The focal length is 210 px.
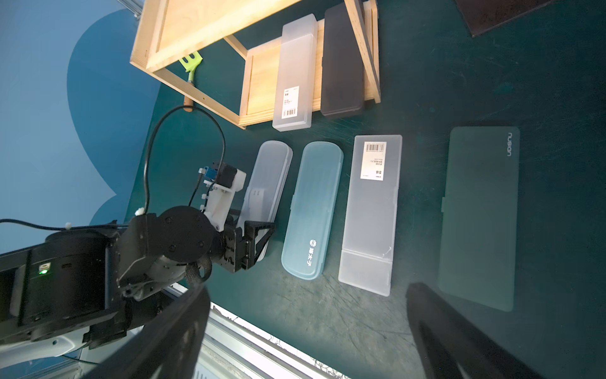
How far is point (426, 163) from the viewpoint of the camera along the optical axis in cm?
31.2

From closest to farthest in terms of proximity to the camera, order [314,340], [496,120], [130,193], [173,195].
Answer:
[496,120] → [314,340] → [173,195] → [130,193]

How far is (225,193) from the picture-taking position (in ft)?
1.03

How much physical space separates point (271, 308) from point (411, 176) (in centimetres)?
31.4

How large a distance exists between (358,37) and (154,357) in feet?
0.95

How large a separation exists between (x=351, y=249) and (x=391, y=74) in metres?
0.28

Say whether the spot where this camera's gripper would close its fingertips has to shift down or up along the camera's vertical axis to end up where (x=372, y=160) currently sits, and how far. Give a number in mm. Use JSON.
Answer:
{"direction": "up", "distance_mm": 78}

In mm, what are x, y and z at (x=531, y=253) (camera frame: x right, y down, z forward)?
(264, 80, 244)

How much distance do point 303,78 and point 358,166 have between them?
18.2cm

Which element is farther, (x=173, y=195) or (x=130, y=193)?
(x=130, y=193)

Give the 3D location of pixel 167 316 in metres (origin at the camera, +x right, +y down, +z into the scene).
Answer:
(-0.047, 0.045, 0.074)

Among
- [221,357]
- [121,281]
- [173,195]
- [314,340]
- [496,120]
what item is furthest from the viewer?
[173,195]

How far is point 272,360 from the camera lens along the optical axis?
35.8cm

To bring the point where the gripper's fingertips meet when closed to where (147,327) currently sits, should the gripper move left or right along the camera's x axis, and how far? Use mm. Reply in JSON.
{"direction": "left", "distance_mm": 52}

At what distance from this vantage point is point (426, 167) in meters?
0.31

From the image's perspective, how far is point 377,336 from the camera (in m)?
0.29

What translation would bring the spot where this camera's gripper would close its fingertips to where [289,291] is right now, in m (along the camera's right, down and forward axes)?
(-0.024, 0.130, 0.273)

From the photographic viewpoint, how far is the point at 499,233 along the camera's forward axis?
24.6cm

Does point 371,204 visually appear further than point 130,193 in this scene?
No

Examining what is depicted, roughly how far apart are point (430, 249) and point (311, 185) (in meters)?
0.20

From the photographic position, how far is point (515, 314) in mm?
240

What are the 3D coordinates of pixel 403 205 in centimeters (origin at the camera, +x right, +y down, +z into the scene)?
(14.9, 3.6, 31.5)

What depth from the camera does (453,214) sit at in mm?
270

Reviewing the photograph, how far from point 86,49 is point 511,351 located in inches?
40.78

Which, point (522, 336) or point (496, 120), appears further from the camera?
point (496, 120)

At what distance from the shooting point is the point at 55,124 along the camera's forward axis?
54.6 cm

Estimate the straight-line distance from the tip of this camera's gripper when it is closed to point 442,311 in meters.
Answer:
0.05
